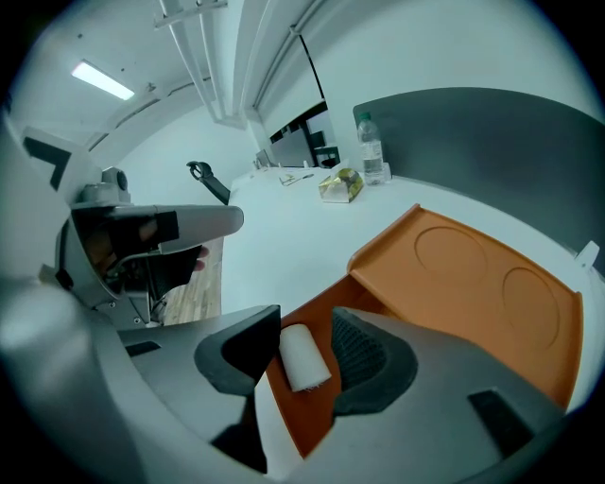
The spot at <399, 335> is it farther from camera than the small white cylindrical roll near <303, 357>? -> no
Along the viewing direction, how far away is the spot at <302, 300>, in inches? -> 8.1
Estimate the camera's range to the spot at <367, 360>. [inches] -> 2.1
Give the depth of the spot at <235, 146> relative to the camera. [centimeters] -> 258.6
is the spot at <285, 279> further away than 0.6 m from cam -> no
